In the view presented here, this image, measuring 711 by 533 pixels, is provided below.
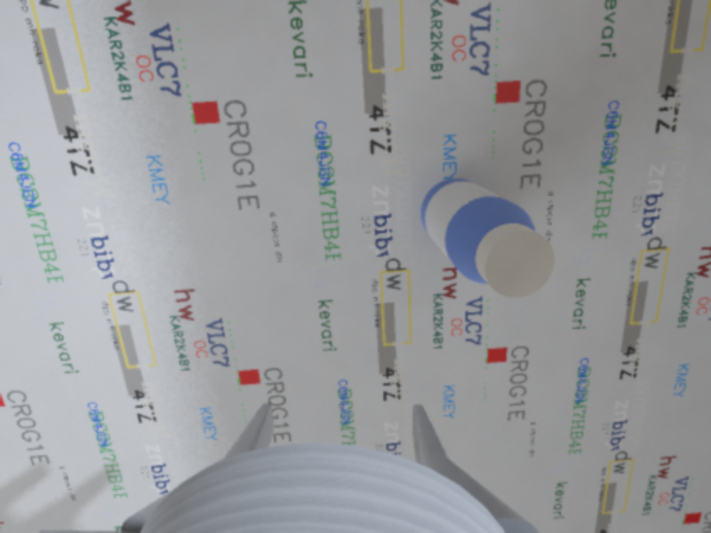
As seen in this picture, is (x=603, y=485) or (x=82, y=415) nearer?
(x=82, y=415)

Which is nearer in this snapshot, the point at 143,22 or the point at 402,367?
the point at 143,22

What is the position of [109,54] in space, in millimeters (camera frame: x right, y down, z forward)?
(-137, -118, 255)

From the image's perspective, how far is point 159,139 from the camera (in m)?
0.27

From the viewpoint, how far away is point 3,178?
0.895ft

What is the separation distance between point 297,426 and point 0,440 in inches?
8.45

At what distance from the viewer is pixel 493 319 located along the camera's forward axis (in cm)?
32.3

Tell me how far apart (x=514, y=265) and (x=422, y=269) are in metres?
0.12

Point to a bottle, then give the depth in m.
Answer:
(488, 238), 0.199 m

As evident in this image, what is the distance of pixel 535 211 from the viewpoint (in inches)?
11.77

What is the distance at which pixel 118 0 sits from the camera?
0.25 metres

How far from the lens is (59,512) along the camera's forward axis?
14.01 inches

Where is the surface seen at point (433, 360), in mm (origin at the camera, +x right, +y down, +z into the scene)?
(57, 68, 331)

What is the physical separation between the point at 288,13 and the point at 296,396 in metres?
0.25

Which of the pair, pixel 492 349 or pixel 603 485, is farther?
pixel 603 485

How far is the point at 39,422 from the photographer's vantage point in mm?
329

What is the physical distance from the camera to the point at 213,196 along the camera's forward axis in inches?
11.16
